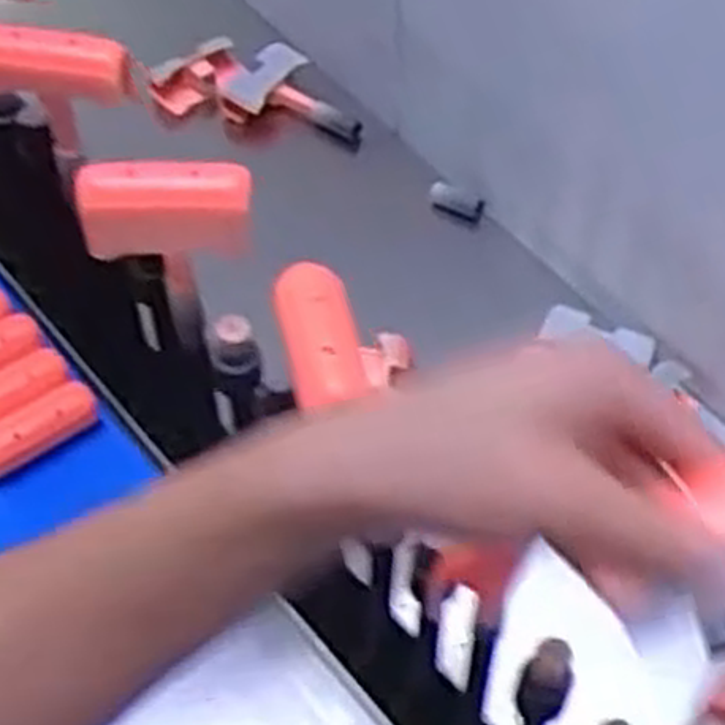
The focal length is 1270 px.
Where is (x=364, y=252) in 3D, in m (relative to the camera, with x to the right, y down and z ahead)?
(0.002, -0.084, 0.983)

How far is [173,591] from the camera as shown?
15.83 inches

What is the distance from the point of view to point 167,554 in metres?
0.399

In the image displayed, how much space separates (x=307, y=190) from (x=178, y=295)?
1.221 feet

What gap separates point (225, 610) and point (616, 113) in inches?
22.49

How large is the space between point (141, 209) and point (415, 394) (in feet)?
0.737

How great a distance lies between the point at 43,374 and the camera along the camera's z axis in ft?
2.585

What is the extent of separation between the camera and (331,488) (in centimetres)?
38.7

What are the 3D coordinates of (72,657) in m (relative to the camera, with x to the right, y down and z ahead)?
(-0.093, 0.095, 0.410)

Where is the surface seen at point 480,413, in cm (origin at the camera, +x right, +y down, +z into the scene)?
(3.6, 1.6, 38.6)

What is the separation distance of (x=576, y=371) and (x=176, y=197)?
254 mm

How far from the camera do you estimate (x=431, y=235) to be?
960 millimetres

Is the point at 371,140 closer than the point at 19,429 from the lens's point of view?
No

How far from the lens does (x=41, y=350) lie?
797mm

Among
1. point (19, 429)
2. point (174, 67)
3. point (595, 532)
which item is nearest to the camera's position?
point (595, 532)

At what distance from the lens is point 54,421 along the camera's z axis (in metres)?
0.771

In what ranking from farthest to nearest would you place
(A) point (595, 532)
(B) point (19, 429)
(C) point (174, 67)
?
(C) point (174, 67), (B) point (19, 429), (A) point (595, 532)

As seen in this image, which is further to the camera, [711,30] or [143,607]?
[711,30]

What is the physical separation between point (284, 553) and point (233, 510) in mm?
21

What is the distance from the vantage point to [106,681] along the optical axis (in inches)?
16.30

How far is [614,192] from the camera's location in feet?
2.919

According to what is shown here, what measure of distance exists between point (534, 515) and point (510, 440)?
2.4 cm

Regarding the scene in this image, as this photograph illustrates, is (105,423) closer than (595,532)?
No
